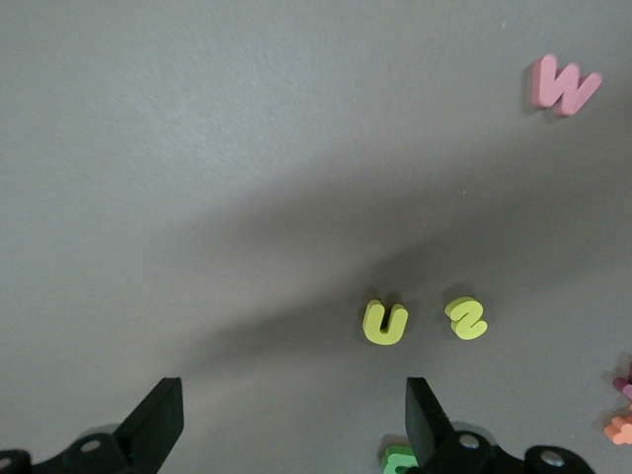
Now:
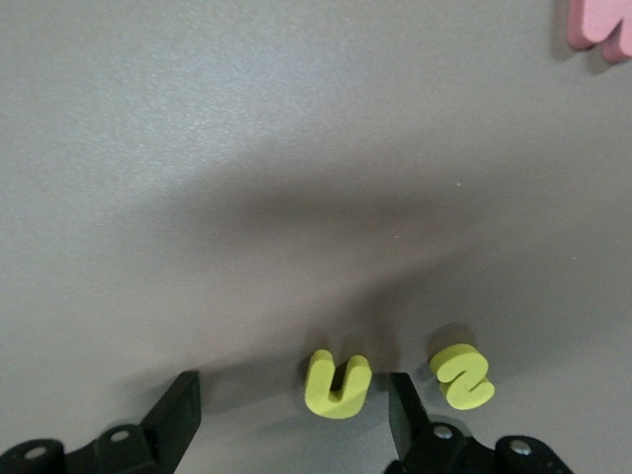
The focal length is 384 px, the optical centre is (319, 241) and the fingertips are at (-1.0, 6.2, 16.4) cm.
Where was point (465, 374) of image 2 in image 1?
[468, 315]
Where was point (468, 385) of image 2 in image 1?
[470, 323]
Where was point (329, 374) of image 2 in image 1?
[381, 315]
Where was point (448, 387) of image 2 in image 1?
[457, 324]
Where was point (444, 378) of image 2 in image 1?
[454, 318]
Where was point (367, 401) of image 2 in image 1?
[405, 333]
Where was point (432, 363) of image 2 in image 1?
[446, 309]
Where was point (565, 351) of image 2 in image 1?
[535, 299]
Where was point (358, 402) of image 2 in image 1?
[399, 333]
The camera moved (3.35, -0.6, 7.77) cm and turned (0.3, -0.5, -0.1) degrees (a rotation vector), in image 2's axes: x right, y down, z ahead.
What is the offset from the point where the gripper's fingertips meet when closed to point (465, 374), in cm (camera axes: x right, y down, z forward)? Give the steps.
Match in image 1: (468, 315)
Lens distortion: small
Without the rotation = (468, 315) rotated by (-0.3, 0.5, 0.1) degrees = (472, 318)
Parallax in y = 318 - 374 = -56 px
Pixels from centre = 318 - 241 = 77 px
Depth = (focal length × move down - pixels from centre × move ahead) / parallax = (384 × (-0.6) - 77 × 7.77) / (-56) = (-230.4 - 598.29) / (-56) = -828.69 / (-56) = 14.8 cm
Right of the camera = (x - centre x) × depth / focal length = (465 - 319) × 14.8 / 384 = 5.6 cm
Down from the camera = (y - centre y) × depth / focal length = (374 - 241) × 14.8 / 384 = 5.1 cm
From the fingertips = (right, down, depth) - fingertips = (5.6, 5.1, 14.8) - (-1.0, 6.2, 16.4) = (6.6, -1.1, -1.6) cm
Between the fingers? no
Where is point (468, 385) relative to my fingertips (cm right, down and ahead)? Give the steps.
Match in image 1: (470, 323)
Lens distortion: small
Without the rotation = (470, 323) rotated by (-0.3, 0.5, 0.1) degrees = (474, 326)
Parallax in y = 326 - 385 = -59 px
Pixels from centre = 326 - 241 = 85 px
Depth = (focal length × move down - pixels from centre × move ahead) / parallax = (384 × (-0.6) - 85 × 7.77) / (-59) = (-230.4 - 660.45) / (-59) = -890.85 / (-59) = 15.1 cm
Right of the camera = (x - centre x) × depth / focal length = (468 - 319) × 15.1 / 384 = 5.9 cm
Down from the camera = (y - centre y) × depth / focal length = (385 - 241) × 15.1 / 384 = 5.7 cm
From the fingertips = (right, down, depth) - fingertips = (5.9, 5.7, 15.1) - (-1.0, 6.2, 16.4) = (6.9, -0.5, -1.3) cm
Between the fingers? no
